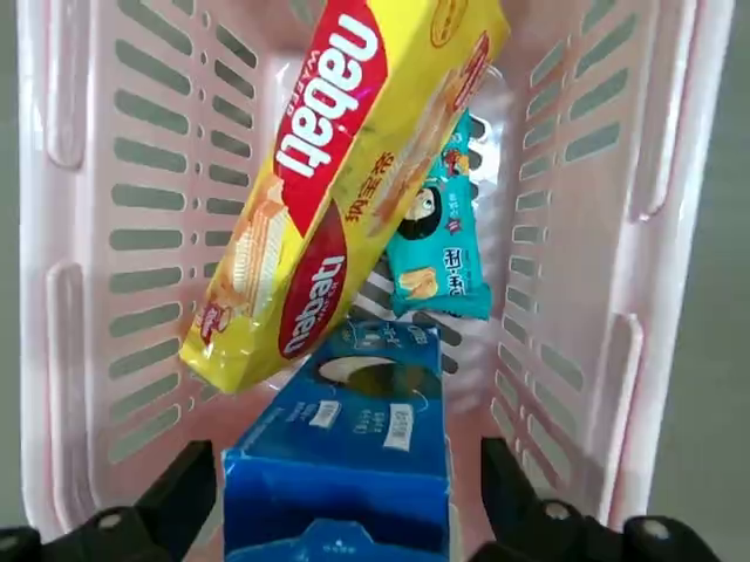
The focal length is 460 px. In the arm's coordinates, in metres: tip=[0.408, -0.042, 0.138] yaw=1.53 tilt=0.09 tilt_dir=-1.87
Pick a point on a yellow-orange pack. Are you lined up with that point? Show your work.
Yellow-orange pack: pixel (341, 175)
Where the gripper would land: (351, 441)
Error right in the picture ≈ -0.007 m
Error up in the picture ≈ 0.094 m
Picture right, in the arm's axes = (cos(yaw), sin(yaw)) = (cos(1.53), sin(1.53)) = (0.041, 0.999)
Picture up, in the arm's axes = (-sin(yaw), cos(yaw)) = (-0.999, 0.041)
Move = error right × picture right + error up × picture up = -0.007 × (0.041, 0.999) + 0.094 × (-0.999, 0.041) = (-0.094, -0.003) m
Target = tip + move = (0.408, -0.042) + (-0.094, -0.003) = (0.314, -0.045) m
Length of the move = √((-0.094)² + (-0.003)²) = 0.094 m
Lined up (within 0.02 m)? 0.094 ≥ 0.02, so no
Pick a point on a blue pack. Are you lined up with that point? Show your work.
Blue pack: pixel (341, 468)
Where the gripper would land: (351, 441)
Error right in the picture ≈ 0.004 m
Error up in the picture ≈ 0.012 m, ignoring height (the point only appears below the landing spot because of the viewpoint)
Picture right, in the arm's axes = (cos(yaw), sin(yaw)) = (cos(1.53), sin(1.53)) = (0.041, 0.999)
Picture up, in the arm's axes = (-sin(yaw), cos(yaw)) = (-0.999, 0.041)
Move = error right × picture right + error up × picture up = 0.004 × (0.041, 0.999) + 0.012 × (-0.999, 0.041) = (-0.012, 0.004) m
Target = tip + move = (0.408, -0.042) + (-0.012, 0.004) = (0.396, -0.038) m
Length of the move = √((-0.012)² + 0.004²) = 0.013 m
Lined up (within 0.02 m)? 0.013 < 0.02, so yes
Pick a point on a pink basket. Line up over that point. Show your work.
Pink basket: pixel (82, 175)
Where the gripper would land: (351, 441)
Error right in the picture ≈ -0.089 m
Error up in the picture ≈ 0.091 m
Picture right, in the arm's axes = (cos(yaw), sin(yaw)) = (cos(1.53), sin(1.53)) = (0.041, 0.999)
Picture up, in the arm's axes = (-sin(yaw), cos(yaw)) = (-0.999, 0.041)
Move = error right × picture right + error up × picture up = -0.089 × (0.041, 0.999) + 0.091 × (-0.999, 0.041) = (-0.095, -0.085) m
Target = tip + move = (0.408, -0.042) + (-0.095, -0.085) = (0.313, -0.127) m
Length of the move = √((-0.095)² + (-0.085)²) = 0.127 m
Lined up already (within 0.02 m)? 0.127 ≥ 0.02, so no
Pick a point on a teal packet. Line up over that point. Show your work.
Teal packet: pixel (437, 240)
Where the gripper would land: (351, 441)
Error right in the picture ≈ 0.032 m
Error up in the picture ≈ 0.068 m
Picture right, in the arm's axes = (cos(yaw), sin(yaw)) = (cos(1.53), sin(1.53)) = (0.041, 0.999)
Picture up, in the arm's axes = (-sin(yaw), cos(yaw)) = (-0.999, 0.041)
Move = error right × picture right + error up × picture up = 0.032 × (0.041, 0.999) + 0.068 × (-0.999, 0.041) = (-0.067, 0.035) m
Target = tip + move = (0.408, -0.042) + (-0.067, 0.035) = (0.341, -0.007) m
Length of the move = √((-0.067)² + 0.035²) = 0.076 m
Lined up already (within 0.02 m)? 0.076 ≥ 0.02, so no
